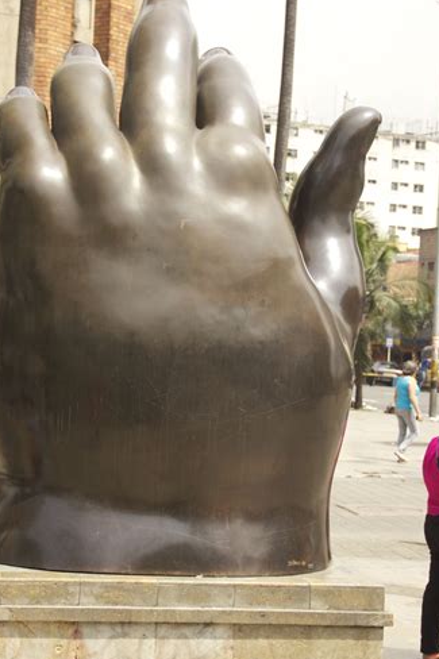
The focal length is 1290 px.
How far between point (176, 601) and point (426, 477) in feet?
10.9

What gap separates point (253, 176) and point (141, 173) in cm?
46

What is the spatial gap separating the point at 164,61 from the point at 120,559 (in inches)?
80.6

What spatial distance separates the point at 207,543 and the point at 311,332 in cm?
93

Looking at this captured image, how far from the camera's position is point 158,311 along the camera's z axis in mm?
4964

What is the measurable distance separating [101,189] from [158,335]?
2.05 ft

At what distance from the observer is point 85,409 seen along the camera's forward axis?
497 cm

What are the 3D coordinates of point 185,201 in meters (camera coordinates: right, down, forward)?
(-0.13, -0.50, 5.08)

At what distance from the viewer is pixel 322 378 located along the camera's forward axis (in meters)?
5.17

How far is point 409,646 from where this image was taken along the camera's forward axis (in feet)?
27.2

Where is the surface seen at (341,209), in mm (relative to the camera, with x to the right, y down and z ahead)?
(525, -516, 5587)

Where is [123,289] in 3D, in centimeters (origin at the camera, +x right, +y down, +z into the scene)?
(-37, -15, 497)

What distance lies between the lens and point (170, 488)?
5.01 m

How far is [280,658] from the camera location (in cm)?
489

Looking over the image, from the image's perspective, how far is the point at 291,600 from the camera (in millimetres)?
4919

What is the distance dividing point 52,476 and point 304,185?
5.55 ft

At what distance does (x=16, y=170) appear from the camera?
515 centimetres

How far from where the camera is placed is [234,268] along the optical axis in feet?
16.6
